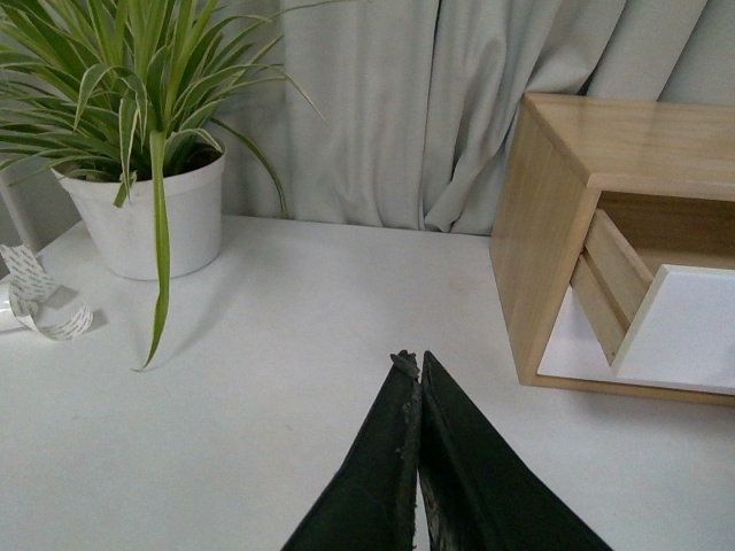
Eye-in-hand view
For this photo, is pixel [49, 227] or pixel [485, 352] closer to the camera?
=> Pixel [485, 352]
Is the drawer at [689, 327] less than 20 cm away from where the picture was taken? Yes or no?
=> No
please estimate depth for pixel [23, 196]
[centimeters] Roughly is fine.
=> 57 cm
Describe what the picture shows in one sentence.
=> A robot's dark gripper points over a white tabletop with a potted plant, a curled patterned strip and a wooden box with a drawer, in front of a grey curtain.
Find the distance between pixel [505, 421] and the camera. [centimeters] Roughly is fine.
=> 39 cm
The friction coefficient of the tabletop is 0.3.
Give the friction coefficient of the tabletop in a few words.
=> 0.3
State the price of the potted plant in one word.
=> Unknown
